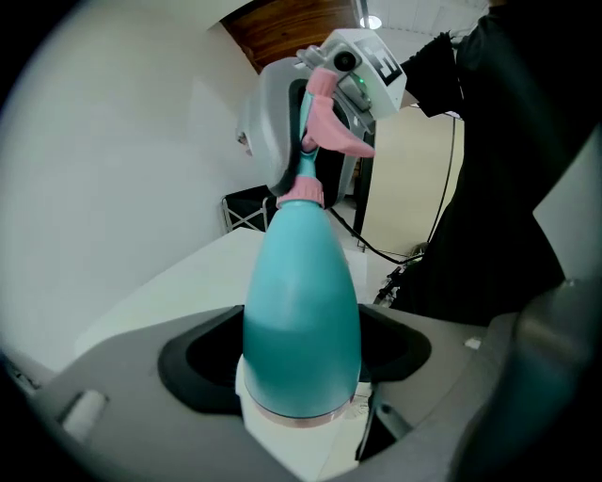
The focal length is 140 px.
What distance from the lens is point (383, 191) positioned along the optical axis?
1460 mm

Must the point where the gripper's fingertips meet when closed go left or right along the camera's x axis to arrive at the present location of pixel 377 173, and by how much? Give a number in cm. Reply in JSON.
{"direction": "right", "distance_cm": 84.8}

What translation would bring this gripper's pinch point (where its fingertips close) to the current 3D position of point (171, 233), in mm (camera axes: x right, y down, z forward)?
(-985, -85, 741)

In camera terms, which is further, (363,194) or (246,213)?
(363,194)

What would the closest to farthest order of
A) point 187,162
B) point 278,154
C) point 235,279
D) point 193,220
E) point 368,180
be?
point 278,154 → point 235,279 → point 187,162 → point 193,220 → point 368,180

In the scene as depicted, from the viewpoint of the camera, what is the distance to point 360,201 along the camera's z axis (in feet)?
6.177

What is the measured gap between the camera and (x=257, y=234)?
60.1cm

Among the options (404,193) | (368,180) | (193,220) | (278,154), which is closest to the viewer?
(278,154)

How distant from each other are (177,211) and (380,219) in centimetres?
204.8

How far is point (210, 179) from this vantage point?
1.074m

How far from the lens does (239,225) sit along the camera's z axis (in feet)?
4.106

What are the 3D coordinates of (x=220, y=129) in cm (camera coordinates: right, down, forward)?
(-74.1, -99.9, 100.9)

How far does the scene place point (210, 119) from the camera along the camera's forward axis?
0.878 metres

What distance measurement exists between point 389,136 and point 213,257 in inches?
72.99

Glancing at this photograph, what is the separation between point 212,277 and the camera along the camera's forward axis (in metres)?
0.368

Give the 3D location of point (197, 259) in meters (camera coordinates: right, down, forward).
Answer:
(-0.374, 0.077, 0.441)

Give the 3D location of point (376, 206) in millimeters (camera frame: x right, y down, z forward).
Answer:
(900, -377, 1561)

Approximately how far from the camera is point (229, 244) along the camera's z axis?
1.751 ft

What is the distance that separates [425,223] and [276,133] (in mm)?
2022

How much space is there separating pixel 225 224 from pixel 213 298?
46.14 inches

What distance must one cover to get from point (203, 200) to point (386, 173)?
185.1cm

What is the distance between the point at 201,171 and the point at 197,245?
24.67 inches

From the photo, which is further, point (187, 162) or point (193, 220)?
point (193, 220)

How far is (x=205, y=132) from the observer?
88.9 centimetres

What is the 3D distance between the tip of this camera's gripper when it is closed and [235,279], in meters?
0.327

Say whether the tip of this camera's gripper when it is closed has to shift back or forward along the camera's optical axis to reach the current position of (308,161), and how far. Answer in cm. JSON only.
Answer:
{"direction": "back", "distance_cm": 2.9}

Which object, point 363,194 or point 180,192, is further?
point 363,194
